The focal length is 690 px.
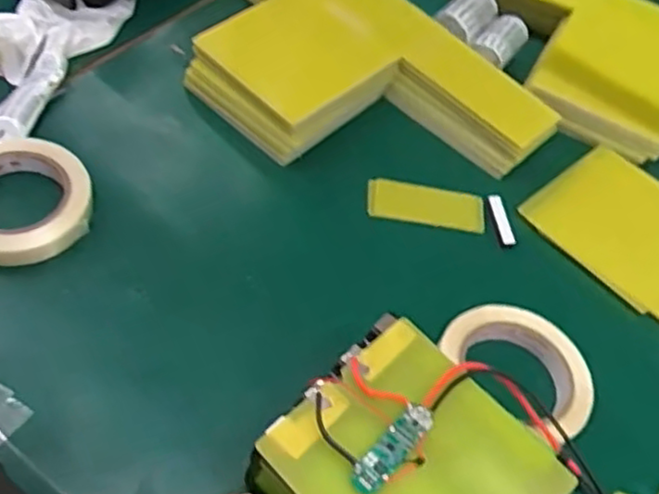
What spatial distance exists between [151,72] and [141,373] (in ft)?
0.989

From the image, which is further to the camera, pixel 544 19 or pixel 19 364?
pixel 544 19

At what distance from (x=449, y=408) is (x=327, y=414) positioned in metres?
0.077

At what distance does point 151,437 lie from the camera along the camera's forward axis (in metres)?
0.458

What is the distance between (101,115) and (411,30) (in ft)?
1.059

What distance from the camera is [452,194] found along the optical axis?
0.631 m

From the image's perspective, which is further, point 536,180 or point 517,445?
point 536,180

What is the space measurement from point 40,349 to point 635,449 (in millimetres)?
431

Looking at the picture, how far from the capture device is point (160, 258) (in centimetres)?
54.3

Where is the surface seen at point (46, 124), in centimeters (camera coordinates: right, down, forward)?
(-24.2, -10.5, 57.5)

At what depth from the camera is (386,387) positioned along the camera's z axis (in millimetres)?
421

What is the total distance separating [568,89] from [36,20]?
51.9cm

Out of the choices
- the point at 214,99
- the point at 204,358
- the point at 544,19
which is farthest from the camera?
the point at 544,19

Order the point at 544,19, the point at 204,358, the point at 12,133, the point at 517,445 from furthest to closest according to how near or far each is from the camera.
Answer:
1. the point at 544,19
2. the point at 12,133
3. the point at 204,358
4. the point at 517,445

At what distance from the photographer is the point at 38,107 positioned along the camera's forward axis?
0.576 metres

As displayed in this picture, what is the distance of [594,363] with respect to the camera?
545 millimetres

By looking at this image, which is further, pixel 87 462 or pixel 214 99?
pixel 214 99

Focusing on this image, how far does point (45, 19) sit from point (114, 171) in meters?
0.179

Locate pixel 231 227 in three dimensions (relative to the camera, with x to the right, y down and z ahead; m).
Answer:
(-0.083, -0.016, 0.578)

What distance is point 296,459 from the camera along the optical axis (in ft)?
1.263

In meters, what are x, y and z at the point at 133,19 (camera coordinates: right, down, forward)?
(-0.197, -0.229, 0.682)

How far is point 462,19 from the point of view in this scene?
2.341ft

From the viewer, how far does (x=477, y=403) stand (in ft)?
1.418
